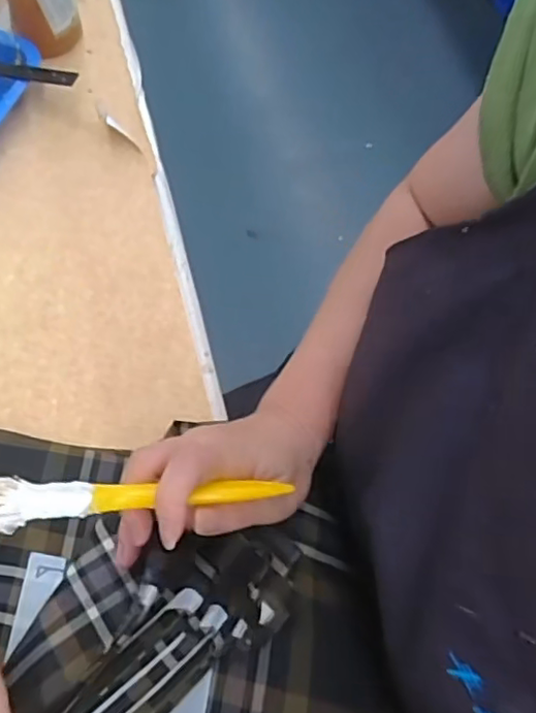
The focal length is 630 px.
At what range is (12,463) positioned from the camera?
426 mm

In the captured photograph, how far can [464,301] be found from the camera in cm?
28.9

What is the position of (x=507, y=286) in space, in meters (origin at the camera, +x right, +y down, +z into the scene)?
(0.090, -0.030, 0.271)

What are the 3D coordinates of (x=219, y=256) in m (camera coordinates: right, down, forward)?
(-0.216, -0.385, 2.340)

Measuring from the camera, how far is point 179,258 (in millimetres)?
507

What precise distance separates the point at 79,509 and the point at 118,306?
0.685 ft

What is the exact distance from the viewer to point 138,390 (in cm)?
46.8

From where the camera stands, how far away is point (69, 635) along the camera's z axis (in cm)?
36.4

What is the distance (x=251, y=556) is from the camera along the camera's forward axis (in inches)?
15.62

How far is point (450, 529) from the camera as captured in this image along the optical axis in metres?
0.289

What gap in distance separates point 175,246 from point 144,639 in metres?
0.291

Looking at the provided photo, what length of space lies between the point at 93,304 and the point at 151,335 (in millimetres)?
56

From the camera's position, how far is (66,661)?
0.357m

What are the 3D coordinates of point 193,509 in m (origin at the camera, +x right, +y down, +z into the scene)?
(-0.045, 0.078, 0.337)

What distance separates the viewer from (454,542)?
0.933ft
